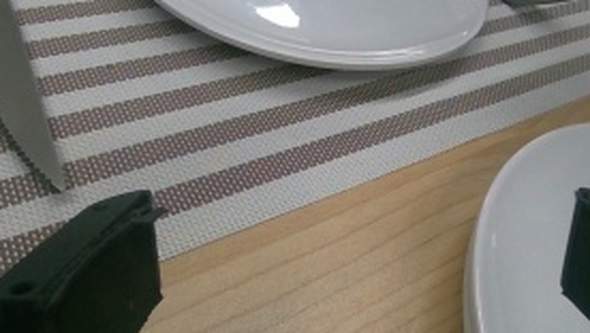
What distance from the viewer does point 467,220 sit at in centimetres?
17.7

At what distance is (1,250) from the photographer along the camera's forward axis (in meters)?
0.137

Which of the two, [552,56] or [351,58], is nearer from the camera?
[351,58]

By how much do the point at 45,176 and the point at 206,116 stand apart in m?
0.062

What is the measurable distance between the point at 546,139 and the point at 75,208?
17.0 cm

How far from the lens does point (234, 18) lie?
219 millimetres

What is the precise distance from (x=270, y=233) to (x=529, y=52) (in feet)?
0.655

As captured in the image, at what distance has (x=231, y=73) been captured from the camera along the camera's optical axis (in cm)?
20.4

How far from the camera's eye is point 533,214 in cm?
16.2

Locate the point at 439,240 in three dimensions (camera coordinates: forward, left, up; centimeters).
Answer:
(16.8, -5.3, -2.7)

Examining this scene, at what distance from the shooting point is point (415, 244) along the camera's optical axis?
0.165 metres

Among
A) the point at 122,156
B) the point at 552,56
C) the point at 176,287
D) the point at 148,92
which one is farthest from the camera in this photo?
the point at 552,56

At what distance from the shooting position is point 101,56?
0.642 ft

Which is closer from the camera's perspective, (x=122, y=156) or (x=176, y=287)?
(x=176, y=287)

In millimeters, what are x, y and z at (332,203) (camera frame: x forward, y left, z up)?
(170, -14, -14)

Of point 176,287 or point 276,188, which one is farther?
point 276,188

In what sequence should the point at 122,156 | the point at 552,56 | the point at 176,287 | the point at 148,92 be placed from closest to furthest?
the point at 176,287 → the point at 122,156 → the point at 148,92 → the point at 552,56

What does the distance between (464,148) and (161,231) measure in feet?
0.434

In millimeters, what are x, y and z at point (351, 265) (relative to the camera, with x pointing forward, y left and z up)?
(155, -19, -34)

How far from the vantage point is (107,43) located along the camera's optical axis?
202 millimetres

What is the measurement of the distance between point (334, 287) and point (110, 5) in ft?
0.544

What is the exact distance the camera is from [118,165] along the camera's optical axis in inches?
6.44

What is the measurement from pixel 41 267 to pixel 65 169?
0.347 ft
